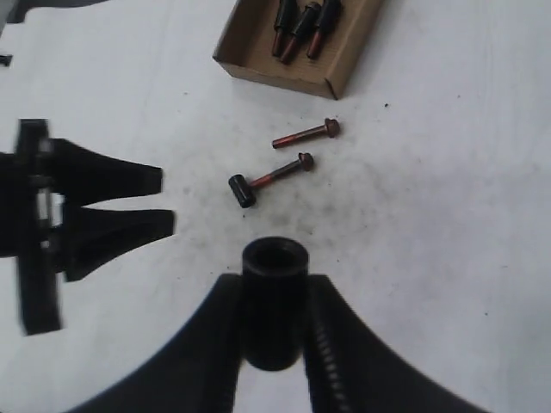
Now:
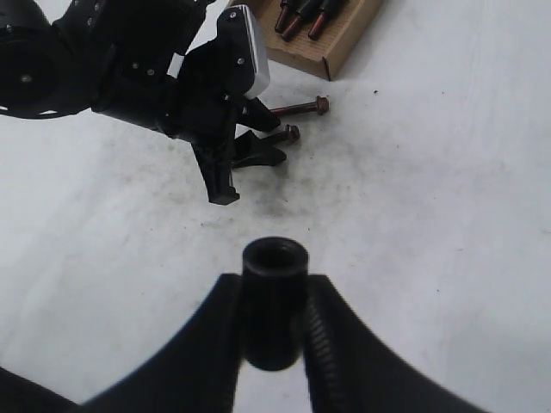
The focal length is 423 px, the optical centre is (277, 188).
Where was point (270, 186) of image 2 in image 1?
[291, 220]
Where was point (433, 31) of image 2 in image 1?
[438, 32]
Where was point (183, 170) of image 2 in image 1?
[202, 213]
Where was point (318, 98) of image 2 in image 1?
[326, 120]
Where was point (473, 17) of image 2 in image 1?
[479, 11]
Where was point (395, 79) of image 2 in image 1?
[405, 89]
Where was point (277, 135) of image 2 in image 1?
[290, 165]
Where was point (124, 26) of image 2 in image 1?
moved
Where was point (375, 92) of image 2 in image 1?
[386, 106]
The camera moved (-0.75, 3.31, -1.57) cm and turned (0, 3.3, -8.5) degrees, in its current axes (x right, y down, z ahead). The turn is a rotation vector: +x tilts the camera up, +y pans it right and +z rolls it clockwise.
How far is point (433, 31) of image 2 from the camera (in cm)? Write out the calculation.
In image 1: (438, 32)
Lens distortion: small
Corrected for the turn = (438, 32) rotated by (0, -3.3, 8.5) degrees = (431, 59)
Disparity in y = 59 - 31 = 28 px
Pixels from centre = 59 - 188 = -129 px
Depth = (focal length · move down - pixels from centre · move ahead) / disparity = (423 · 3.31 - (-129) · (-1.57)) / 28 = (1400.13 - 202.53) / 28 = 1197.6 / 28 = 42.8 cm
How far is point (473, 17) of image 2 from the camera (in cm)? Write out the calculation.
In image 1: (479, 11)
Lens distortion: small
Corrected for the turn = (479, 11) rotated by (0, -3.3, 8.5) degrees = (473, 45)
Disparity in y = 45 - 17 = 28 px
Pixels from centre = 45 - 188 = -143 px
Depth = (focal length · move down - pixels from centre · move ahead) / disparity = (423 · 3.31 - (-143) · (-1.57)) / 28 = (1400.13 - 224.51) / 28 = 1175.62 / 28 = 42.0 cm
